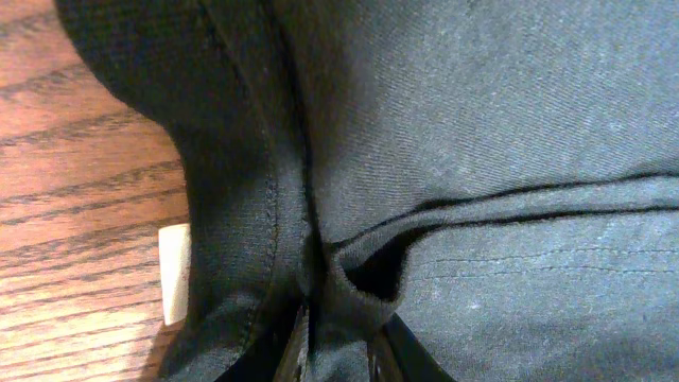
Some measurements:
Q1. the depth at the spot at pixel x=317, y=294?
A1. I'd estimate 8.8cm.

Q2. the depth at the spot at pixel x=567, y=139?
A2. I'd estimate 8.7cm.

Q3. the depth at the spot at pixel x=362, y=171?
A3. I'd estimate 7.8cm.

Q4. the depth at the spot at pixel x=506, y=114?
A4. I'd estimate 8.1cm.

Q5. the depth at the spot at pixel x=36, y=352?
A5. I'd estimate 8.5cm.

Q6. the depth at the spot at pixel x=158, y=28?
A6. I'd estimate 6.3cm.

